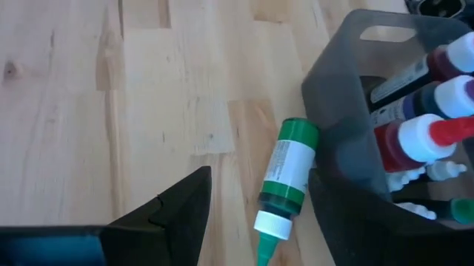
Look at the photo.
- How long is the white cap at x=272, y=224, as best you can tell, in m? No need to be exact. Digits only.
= 0.03
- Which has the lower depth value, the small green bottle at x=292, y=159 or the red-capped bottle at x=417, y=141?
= red-capped bottle
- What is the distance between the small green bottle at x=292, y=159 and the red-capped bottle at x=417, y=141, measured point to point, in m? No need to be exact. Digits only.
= 0.08
